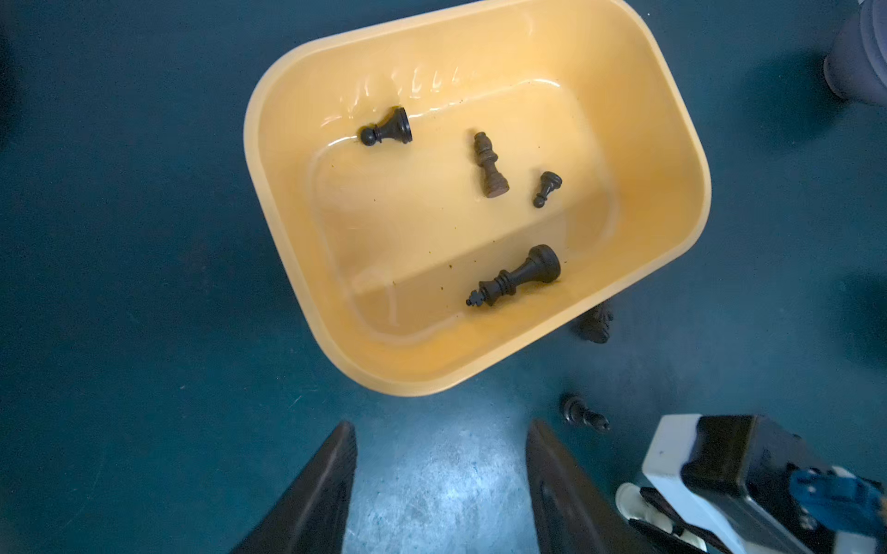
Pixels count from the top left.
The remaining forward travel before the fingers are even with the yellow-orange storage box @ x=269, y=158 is 0.086 m.
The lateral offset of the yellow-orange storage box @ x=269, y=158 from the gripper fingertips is 0.078 m left.
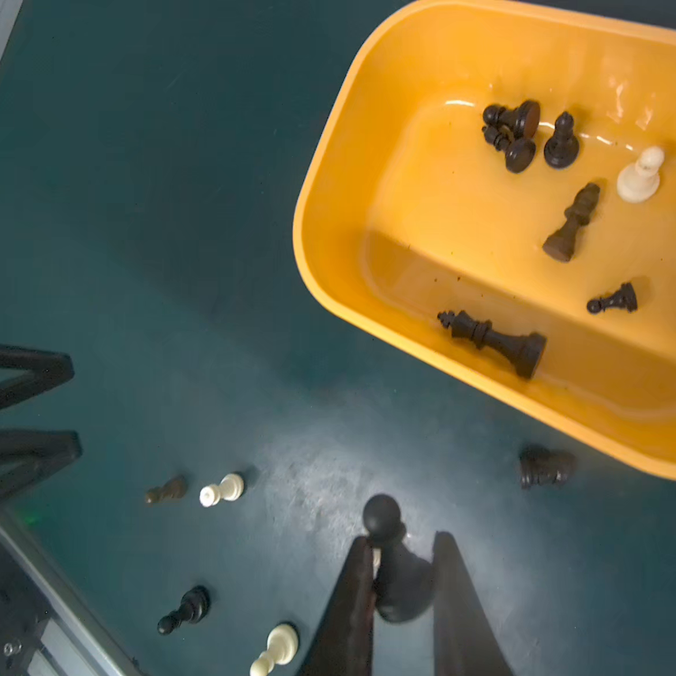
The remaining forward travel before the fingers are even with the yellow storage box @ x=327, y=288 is 0.139 m.
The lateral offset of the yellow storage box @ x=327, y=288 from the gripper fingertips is 0.036 m left.
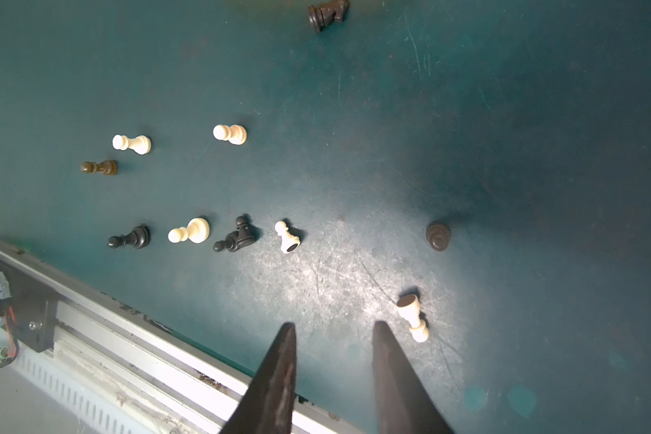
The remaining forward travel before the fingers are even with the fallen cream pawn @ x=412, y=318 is 0.071 m.
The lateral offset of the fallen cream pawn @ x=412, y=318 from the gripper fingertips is 0.060 m right.
